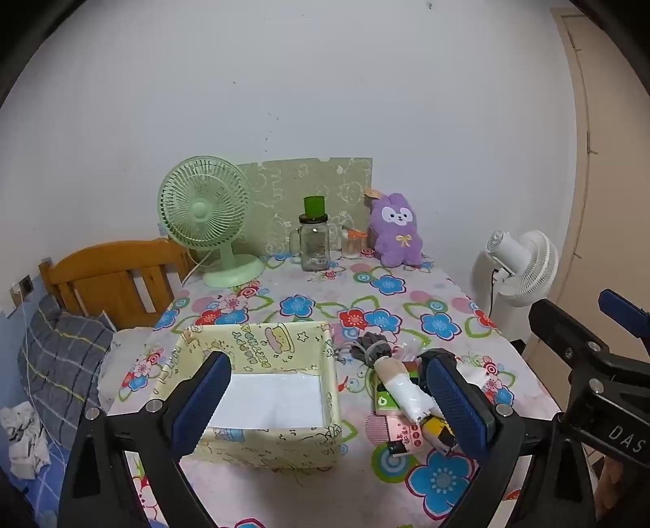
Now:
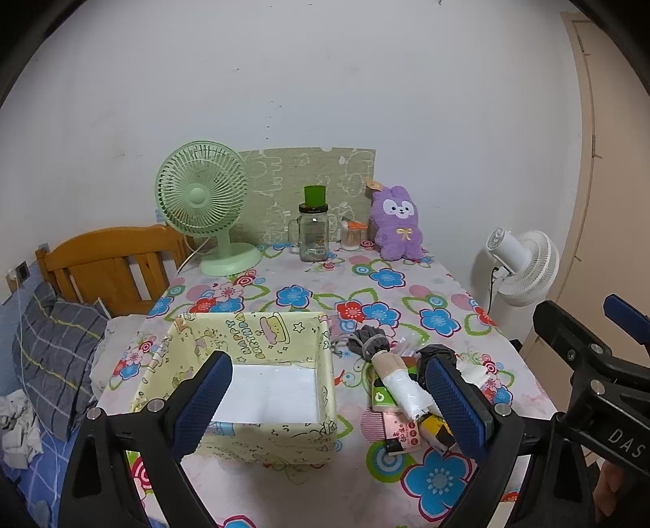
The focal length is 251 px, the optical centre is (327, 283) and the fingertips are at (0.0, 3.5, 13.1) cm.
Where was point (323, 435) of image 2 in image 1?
[328, 438]
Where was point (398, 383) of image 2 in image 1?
[400, 387]
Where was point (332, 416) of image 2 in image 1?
[336, 420]
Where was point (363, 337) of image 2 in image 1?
[366, 344]
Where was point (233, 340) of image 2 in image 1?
[239, 350]
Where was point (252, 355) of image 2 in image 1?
[259, 364]
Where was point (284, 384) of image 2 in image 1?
[290, 391]
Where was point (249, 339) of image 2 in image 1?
[255, 349]
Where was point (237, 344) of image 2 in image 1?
[243, 354]
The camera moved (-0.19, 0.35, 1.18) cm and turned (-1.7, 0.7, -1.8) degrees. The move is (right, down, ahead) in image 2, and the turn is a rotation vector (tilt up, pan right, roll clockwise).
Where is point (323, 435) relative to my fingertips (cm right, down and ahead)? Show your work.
In image 1: (328, 438)
Lens distortion: too large to triangulate
Depth by eye ≈ 17.2 cm
Right of the camera ≈ -0.4 cm
Down from the camera ≈ 12.0 cm
Offset = (right, down, depth) - fingertips = (-0.4, 12.0, 17.2) - (0.0, 3.5, 13.1) = (-0.4, 8.5, 4.1) cm
Is that point where the fingertips would close? no
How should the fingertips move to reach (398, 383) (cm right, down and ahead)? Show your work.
In image 1: (400, 387)
Lens distortion: small
With the camera's turn undone = (400, 387) rotated by (1.7, -0.7, 1.8) degrees = (393, 380)
Disparity in x = 393 - 398 = -5 px, too small to triangulate
Depth by eye ≈ 25.7 cm
Right of the camera ≈ 8.0 cm
Down from the camera ≈ 11.2 cm
Offset = (right, down, depth) - fingertips = (8.0, 11.2, 25.7) - (0.0, 3.5, 13.1) = (8.0, 7.7, 12.6) cm
Is that point where the fingertips would close? no
